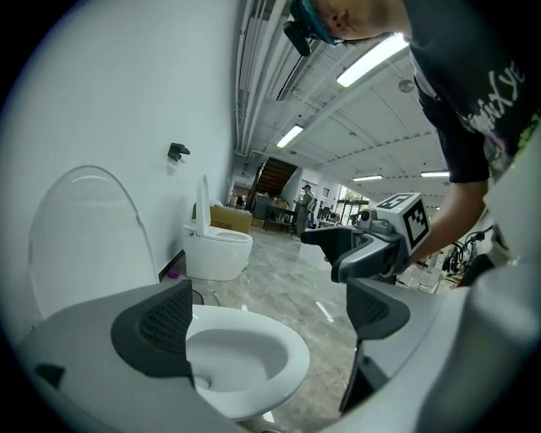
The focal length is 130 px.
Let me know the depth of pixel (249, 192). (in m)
5.105m
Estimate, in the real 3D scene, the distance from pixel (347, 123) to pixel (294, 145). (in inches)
73.7in
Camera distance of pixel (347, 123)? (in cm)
216.9cm
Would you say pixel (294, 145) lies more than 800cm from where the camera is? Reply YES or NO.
NO
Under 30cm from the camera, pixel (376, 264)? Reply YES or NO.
YES
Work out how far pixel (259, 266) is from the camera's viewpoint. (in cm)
168.2cm
